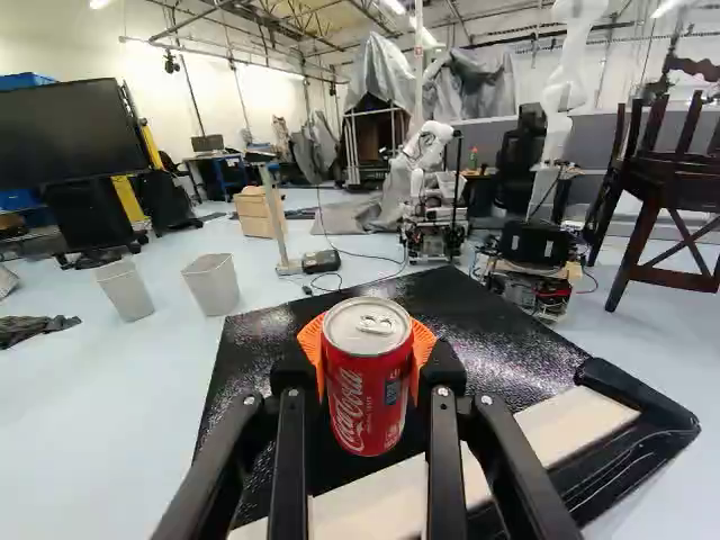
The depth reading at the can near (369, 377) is 0.16 meters.
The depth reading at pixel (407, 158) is 2.18 meters.
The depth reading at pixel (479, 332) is 0.39 meters.
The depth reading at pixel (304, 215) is 4.47 meters.
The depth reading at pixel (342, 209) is 3.97 meters.
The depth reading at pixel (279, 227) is 2.36 meters.
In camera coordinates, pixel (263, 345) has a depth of 0.40 meters.
